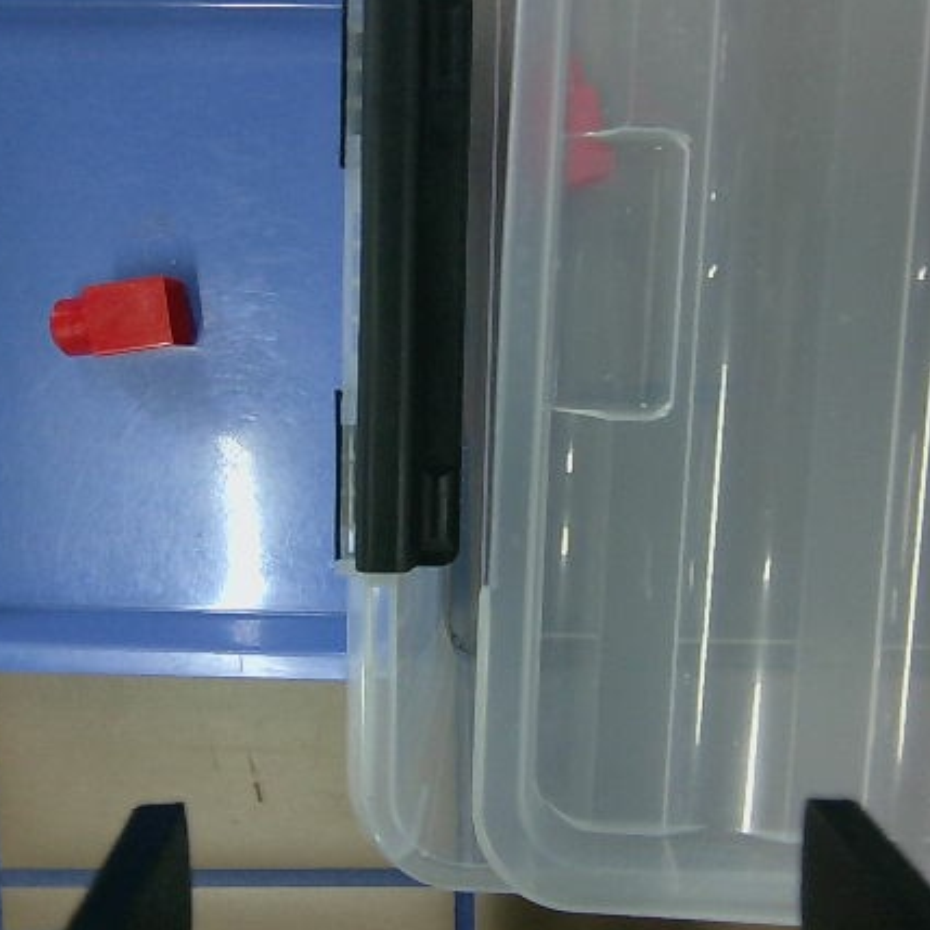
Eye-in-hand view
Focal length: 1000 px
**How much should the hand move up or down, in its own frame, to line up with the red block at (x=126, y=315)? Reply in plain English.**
Viewed through the wrist-mounted camera, the red block at (x=126, y=315) is displaced vertically from the gripper's boresight by 8.7 centimetres up.

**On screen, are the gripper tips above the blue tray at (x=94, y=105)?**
No.

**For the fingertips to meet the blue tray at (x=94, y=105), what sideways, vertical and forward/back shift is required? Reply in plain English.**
The end effector reaches the blue tray at (x=94, y=105) with its fingertips after moving 16.7 centimetres left, 18.5 centimetres up and 32.8 centimetres forward.

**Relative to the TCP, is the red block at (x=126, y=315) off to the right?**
No

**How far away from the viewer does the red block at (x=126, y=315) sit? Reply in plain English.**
The camera's distance to the red block at (x=126, y=315) comes out to 45.1 centimetres.

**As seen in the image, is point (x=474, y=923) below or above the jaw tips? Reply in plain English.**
Point (x=474, y=923) appears below the jaw tips in the image.

